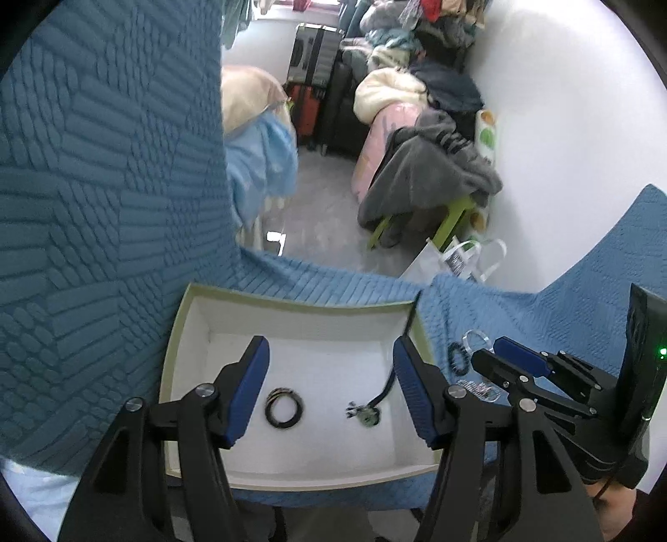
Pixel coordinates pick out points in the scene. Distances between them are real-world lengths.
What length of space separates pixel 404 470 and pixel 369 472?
0.186ft

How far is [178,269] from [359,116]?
49.06 inches

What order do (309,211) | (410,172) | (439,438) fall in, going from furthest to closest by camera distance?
(309,211)
(410,172)
(439,438)

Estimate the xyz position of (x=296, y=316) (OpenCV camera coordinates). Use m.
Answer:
(-0.036, 0.043, 0.264)

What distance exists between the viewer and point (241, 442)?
9.05 inches

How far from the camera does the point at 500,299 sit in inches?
18.99

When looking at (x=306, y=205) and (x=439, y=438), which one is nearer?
(x=439, y=438)

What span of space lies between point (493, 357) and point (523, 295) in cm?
51.5

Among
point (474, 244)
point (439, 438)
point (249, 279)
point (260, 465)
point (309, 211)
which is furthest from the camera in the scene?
point (309, 211)

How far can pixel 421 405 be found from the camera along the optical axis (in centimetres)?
7.4

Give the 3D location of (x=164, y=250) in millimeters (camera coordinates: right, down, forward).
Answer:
(-141, -21, 184)

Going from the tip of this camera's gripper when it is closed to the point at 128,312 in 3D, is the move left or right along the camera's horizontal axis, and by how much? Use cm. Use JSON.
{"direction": "left", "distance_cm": 14.4}

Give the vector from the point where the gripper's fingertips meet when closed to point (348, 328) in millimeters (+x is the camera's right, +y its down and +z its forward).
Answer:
(21, 26, 156)

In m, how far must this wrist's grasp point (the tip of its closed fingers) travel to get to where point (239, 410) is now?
0.067

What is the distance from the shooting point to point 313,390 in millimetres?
291

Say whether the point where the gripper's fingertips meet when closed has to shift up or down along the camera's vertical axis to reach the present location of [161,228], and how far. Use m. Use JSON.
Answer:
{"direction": "up", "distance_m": 0.073}

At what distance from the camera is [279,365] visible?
11.84 inches

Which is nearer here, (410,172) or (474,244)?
(474,244)

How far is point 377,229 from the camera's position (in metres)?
1.021

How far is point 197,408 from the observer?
0.063m

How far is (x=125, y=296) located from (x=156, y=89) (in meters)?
0.150

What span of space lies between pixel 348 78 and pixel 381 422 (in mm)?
1538

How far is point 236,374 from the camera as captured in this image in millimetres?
83

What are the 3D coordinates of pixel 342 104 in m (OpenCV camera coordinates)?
(0.067, -0.972, 1.226)

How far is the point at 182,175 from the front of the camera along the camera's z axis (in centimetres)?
18.9

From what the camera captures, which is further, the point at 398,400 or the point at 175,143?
the point at 398,400

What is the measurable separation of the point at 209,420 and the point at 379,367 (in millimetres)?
293
